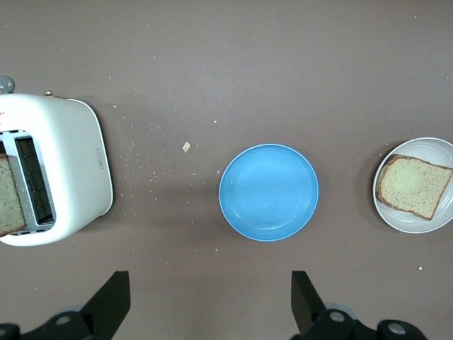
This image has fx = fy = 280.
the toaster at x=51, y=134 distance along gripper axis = 23 cm.
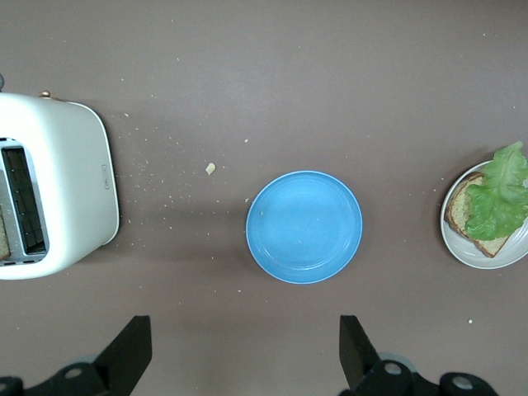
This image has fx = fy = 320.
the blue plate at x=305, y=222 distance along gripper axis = 40 cm.
